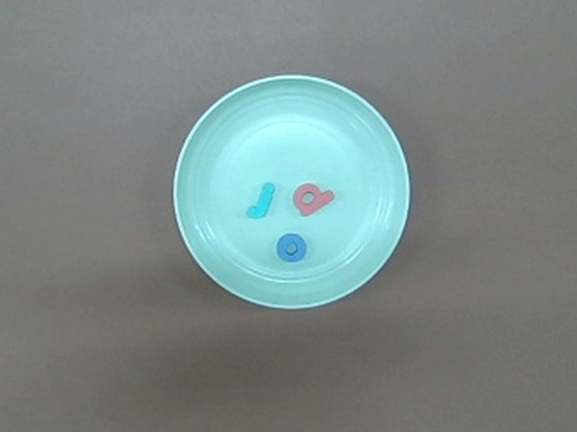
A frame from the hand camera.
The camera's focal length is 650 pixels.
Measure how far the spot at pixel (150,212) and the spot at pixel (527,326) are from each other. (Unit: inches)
14.0

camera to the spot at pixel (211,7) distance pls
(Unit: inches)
21.5

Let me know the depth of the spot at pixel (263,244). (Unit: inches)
22.5

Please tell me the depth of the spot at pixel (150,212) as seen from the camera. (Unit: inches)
22.4

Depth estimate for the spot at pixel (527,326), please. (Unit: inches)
23.7

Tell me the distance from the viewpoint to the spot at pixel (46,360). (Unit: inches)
23.0

